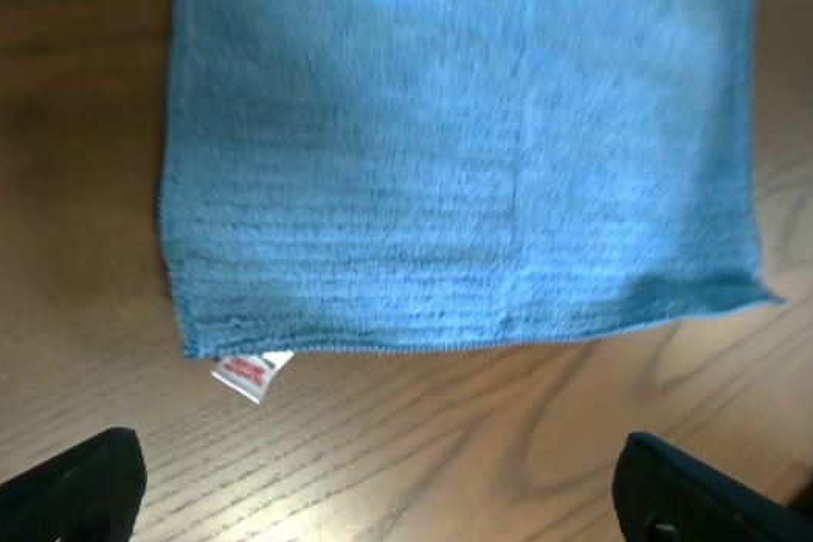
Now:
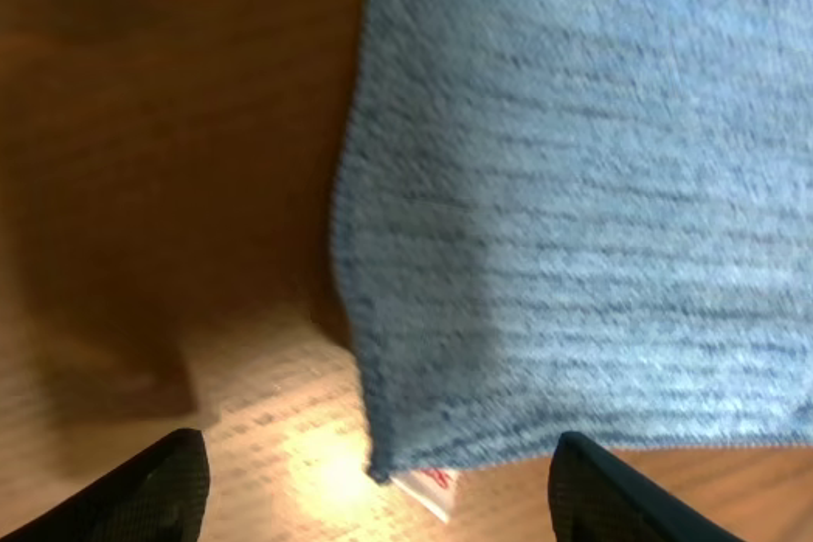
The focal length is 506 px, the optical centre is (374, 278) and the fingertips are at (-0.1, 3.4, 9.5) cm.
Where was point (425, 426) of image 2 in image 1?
[222, 330]
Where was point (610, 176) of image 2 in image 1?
[332, 181]
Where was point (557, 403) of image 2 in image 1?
[325, 323]
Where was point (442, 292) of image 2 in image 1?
[236, 257]
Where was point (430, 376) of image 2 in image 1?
[227, 304]
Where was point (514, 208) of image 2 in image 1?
[274, 205]
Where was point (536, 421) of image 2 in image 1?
[307, 332]
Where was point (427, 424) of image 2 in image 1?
[223, 329]
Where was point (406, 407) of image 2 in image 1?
[207, 319]
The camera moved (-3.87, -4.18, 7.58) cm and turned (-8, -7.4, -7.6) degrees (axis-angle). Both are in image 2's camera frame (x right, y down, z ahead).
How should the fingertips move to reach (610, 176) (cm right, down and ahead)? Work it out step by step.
In image 1: (332, 181)
Lens distortion: small
With the camera's turn undone = (332, 181) rotated by (8, 7.4, 7.6) degrees = (416, 105)
Parallax in x = 416 - 610 = -194 px
Pixels from centre = 416 - 374 = 42 px
Depth = (focal length · move right - pixels from centre · move ahead) / parallax = (506 · (-3.87) - 42 · 7.58) / (-194) = (-1958.22 - 318.36) / (-194) = -2276.58 / (-194) = 11.7 cm
Right of the camera = (x - centre x) · depth / focal length = (610 - 374) · 11.7 / 506 = 5.5 cm
Down from the camera = (y - centre y) · depth / focal length = (176 - 278) · 11.7 / 506 = -2.4 cm
Offset = (right, down, depth) - fingertips = (5.5, -2.4, 11.7) - (-0.1, 3.4, 9.5) = (5.6, -5.8, 2.2) cm
Between the fingers? no
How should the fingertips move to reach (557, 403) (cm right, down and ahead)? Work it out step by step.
In image 1: (325, 323)
Lens distortion: small
With the camera's turn undone = (325, 323) rotated by (8, 7.4, 7.6) degrees = (390, 250)
Parallax in x = 390 - 557 = -167 px
Pixels from centre = 390 - 374 = 16 px
Depth = (focal length · move right - pixels from centre · move ahead) / parallax = (506 · (-3.87) - 16 · 7.58) / (-167) = (-1958.22 - 121.28) / (-167) = -2079.5 / (-167) = 12.5 cm
Right of the camera = (x - centre x) · depth / focal length = (557 - 374) · 12.5 / 506 = 4.5 cm
Down from the camera = (y - centre y) · depth / focal length = (403 - 278) · 12.5 / 506 = 3.1 cm
Offset = (right, down, depth) - fingertips = (4.5, 3.1, 12.5) - (-0.1, 3.4, 9.5) = (4.6, -0.3, 3.0) cm
Between the fingers? no
